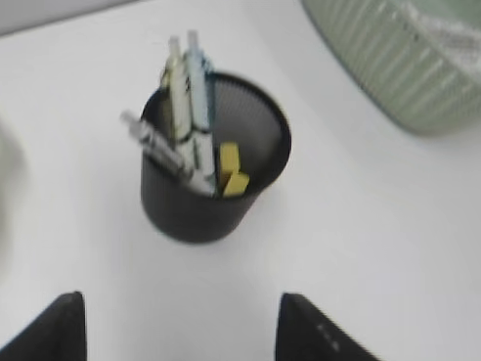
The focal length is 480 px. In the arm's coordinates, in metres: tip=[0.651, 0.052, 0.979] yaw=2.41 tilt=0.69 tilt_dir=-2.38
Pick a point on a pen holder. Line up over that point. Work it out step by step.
Pen holder: pixel (214, 157)
Spot straight below the gripper: (154, 343)
Error right in the picture ≈ 0.039 m
Error up in the picture ≈ 0.121 m
Picture right, in the arm's axes = (cos(yaw), sin(yaw)) = (cos(2.41), sin(2.41)) = (-0.744, 0.668)
Picture up, in the arm's axes = (-sin(yaw), cos(yaw)) = (-0.668, -0.744)
Move = error right × picture right + error up × picture up = 0.039 × (-0.744, 0.668) + 0.121 × (-0.668, -0.744) = (-0.110, -0.064) m
Target = tip + move = (0.651, 0.052) + (-0.110, -0.064) = (0.541, -0.012) m
Distance to move = √((-0.110)² + (-0.064)²) = 0.127 m
Lined up before the move (within 0.02 m)? 0.127 ≥ 0.02, so no
